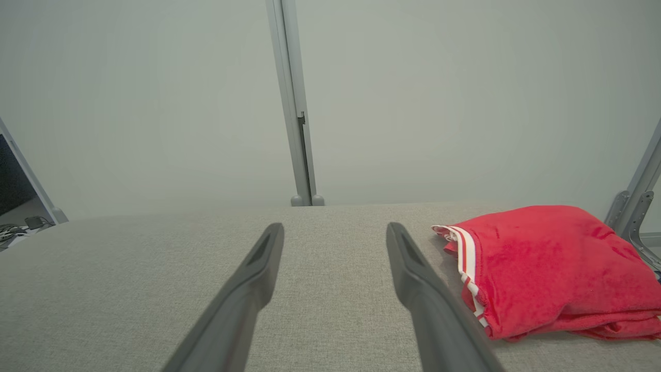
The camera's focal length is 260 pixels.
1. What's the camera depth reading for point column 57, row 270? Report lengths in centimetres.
38.7 centimetres
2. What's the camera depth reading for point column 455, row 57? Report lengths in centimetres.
62.8 centimetres
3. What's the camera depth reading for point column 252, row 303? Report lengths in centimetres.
7.5 centimetres
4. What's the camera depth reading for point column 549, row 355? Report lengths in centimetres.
21.8 centimetres
